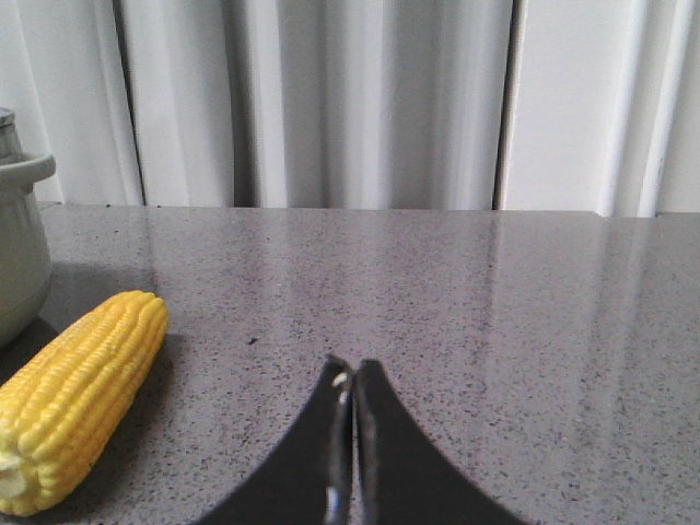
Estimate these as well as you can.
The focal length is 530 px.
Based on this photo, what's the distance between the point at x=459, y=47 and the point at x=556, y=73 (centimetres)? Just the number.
11.3
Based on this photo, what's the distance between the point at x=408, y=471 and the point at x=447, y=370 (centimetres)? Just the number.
26.6
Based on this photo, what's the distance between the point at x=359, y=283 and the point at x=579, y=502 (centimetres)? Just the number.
25.7
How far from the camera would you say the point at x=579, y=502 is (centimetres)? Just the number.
23.3
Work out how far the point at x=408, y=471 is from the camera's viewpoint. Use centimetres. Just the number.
7.3
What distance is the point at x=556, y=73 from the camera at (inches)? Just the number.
24.1
